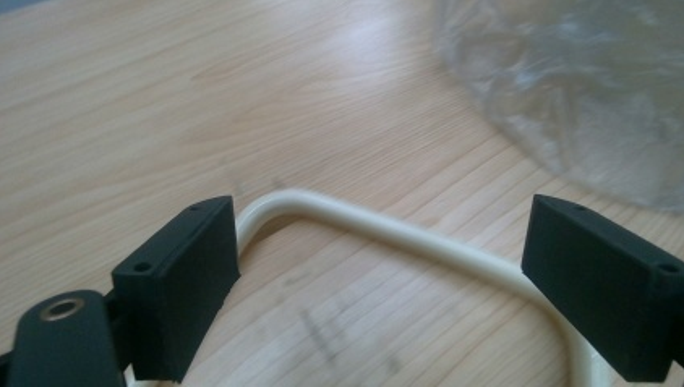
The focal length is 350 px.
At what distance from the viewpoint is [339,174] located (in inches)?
7.59

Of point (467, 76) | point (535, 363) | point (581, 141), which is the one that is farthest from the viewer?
point (467, 76)

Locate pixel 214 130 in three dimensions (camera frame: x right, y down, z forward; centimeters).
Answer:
(-7.7, -3.8, 21.4)

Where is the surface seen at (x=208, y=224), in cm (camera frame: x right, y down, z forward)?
(-3.0, 0.7, 7.8)

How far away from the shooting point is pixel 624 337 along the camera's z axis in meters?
0.069

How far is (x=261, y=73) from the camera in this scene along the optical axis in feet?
0.793

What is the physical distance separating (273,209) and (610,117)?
0.192 meters

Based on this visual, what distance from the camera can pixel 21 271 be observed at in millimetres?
169

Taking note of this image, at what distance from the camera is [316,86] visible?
23.2 centimetres

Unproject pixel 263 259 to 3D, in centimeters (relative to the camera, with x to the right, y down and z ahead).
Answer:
(-3.7, 3.1, 16.7)

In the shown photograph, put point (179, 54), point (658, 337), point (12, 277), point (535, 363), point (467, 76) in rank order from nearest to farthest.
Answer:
point (658, 337), point (535, 363), point (12, 277), point (467, 76), point (179, 54)

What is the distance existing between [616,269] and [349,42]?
230 millimetres

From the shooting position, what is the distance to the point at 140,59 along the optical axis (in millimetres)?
256

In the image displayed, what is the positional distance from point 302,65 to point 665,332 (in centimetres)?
23.0

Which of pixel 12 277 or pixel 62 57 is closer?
pixel 12 277

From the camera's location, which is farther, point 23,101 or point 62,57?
point 62,57

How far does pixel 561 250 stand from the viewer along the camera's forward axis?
84 mm

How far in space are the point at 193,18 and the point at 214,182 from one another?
0.169 m

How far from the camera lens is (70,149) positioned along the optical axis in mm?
211

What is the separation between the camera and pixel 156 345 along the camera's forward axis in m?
0.061

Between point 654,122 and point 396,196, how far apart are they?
14.0 cm

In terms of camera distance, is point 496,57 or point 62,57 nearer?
point 496,57

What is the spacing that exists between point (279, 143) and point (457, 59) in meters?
0.137
